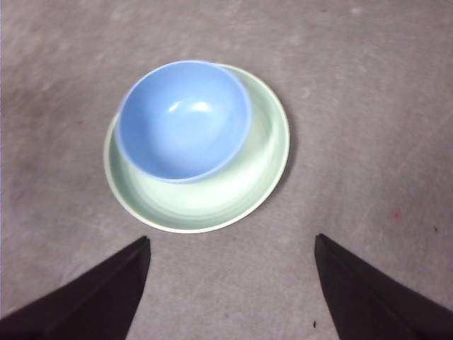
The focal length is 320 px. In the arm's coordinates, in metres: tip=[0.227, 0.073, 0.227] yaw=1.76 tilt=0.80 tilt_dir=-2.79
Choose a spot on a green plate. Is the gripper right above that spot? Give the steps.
Green plate: at (207, 205)
Going straight down, the gripper lands at: (266, 285)
Gap right in the image: about -0.061 m
Gap up in the image: about 0.082 m
Image right, in the arm's axes = (cos(yaw), sin(yaw)) = (cos(1.76), sin(1.76)) = (-0.188, 0.982)
Image up, in the arm's axes = (-sin(yaw), cos(yaw)) = (-0.982, -0.188)
Move = gap right * image right + gap up * image up = -0.061 * (-0.188, 0.982) + 0.082 * (-0.982, -0.188) = (-0.069, -0.075) m
Goal = tip + move = (0.227, 0.073) + (-0.069, -0.075) = (0.158, -0.002) m
Distance to move = sqrt((-0.069)^2 + (-0.075)^2) = 0.102 m
Lined up (within 0.02 m)? 0.102 >= 0.02, so no
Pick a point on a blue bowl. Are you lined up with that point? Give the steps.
Blue bowl: at (185, 116)
Going straight down, the gripper lands at: (266, 285)
Gap right in the image: about -0.091 m
Gap up in the image: about 0.194 m
Image right, in the arm's axes = (cos(yaw), sin(yaw)) = (cos(1.76), sin(1.76)) = (-0.188, 0.982)
Image up, in the arm's axes = (-sin(yaw), cos(yaw)) = (-0.982, -0.188)
Move = gap right * image right + gap up * image up = -0.091 * (-0.188, 0.982) + 0.194 * (-0.982, -0.188) = (-0.173, -0.126) m
Goal = tip + move = (0.227, 0.073) + (-0.173, -0.126) = (0.054, -0.053) m
Distance to move = sqrt((-0.173)^2 + (-0.126)^2) = 0.214 m
Lined up (within 0.02 m)? 0.214 >= 0.02, so no
